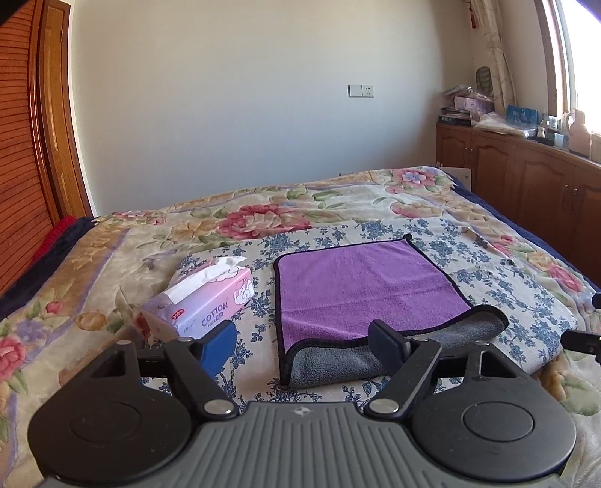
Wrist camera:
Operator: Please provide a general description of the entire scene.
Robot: The photo shows a bedroom in which a bed is covered with floral fabric, and a purple and grey cloth and a tissue box rest on top. Wooden cabinets with assorted items on them stand by a bright window on the right, and wooden panelling is visible on the left. Black gripper parts appear in the foreground.
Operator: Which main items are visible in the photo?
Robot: Bed, floral covers, cloth, tissue box, cabinets, window, gripper
Operator: Find which of the surface at (136, 251) and the surface at (395, 354) lies farther from the camera.
Robot: surface at (136, 251)
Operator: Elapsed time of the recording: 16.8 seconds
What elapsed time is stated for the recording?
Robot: 16.8 seconds
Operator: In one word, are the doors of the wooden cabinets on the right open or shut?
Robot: Shut
Operator: For this image, is the camera closer to the towel at (357, 285) or not, when compared with the surface at (344, 89)?
Robot: yep
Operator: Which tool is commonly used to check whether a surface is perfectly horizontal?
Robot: A spirit level
